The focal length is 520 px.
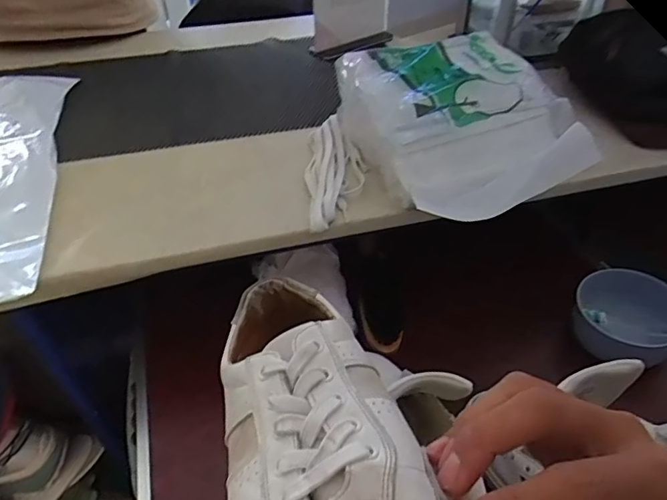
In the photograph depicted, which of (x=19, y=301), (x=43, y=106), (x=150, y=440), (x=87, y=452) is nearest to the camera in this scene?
(x=19, y=301)

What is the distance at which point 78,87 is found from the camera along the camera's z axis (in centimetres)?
76.4

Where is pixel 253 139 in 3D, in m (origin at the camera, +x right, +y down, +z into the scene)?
(-0.096, -0.134, 0.631)

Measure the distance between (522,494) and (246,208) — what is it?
404 millimetres

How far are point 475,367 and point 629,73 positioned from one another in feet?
1.351

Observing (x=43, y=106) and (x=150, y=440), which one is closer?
(x=150, y=440)

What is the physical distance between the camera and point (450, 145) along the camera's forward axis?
1.747 ft

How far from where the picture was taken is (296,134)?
644 mm

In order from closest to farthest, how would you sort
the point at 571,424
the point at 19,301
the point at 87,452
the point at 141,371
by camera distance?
the point at 571,424
the point at 19,301
the point at 141,371
the point at 87,452

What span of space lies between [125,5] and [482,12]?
648mm

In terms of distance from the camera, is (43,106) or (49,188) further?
(43,106)

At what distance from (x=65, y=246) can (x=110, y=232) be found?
0.043 meters

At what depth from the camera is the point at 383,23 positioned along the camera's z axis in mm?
856

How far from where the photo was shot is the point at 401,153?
0.521 metres

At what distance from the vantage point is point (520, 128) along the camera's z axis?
21.50 inches

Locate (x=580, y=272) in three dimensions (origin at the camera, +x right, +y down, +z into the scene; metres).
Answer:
(0.333, 0.030, 0.704)

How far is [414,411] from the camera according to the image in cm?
49.5

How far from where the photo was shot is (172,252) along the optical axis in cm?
50.7

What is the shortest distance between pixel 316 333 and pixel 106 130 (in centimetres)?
60.9

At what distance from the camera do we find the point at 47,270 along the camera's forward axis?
492mm

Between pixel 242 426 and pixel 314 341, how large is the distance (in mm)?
56

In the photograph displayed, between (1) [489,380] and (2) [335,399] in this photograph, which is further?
(1) [489,380]

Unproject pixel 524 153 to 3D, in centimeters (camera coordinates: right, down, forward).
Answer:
(19.0, -9.6, 51.8)
